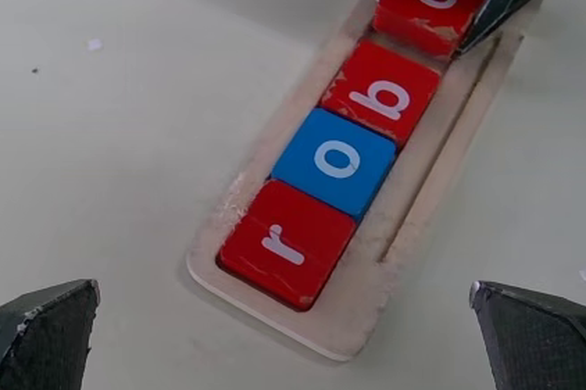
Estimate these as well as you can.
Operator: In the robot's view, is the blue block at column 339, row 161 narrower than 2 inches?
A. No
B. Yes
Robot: B. Yes
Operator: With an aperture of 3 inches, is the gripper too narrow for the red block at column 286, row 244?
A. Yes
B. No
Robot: B. No
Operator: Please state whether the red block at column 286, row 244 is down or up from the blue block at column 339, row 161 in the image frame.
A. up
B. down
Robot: B. down
